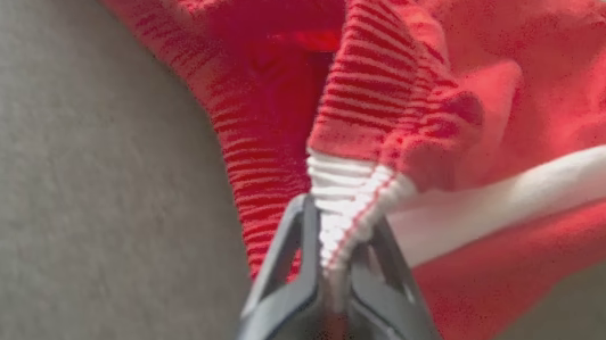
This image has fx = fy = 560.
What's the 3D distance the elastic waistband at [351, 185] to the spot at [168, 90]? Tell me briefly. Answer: Looks like 82 mm.
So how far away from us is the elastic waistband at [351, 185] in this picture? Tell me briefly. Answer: 96 mm or so.
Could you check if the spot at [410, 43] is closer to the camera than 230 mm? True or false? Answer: true
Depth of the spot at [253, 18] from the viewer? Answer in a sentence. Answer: It's roughly 139 mm from the lens.
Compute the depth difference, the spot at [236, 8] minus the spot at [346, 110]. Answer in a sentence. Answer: That's about 34 mm.
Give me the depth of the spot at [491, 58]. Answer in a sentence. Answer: It's about 212 mm away.
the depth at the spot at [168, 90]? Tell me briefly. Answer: Approximately 160 mm.
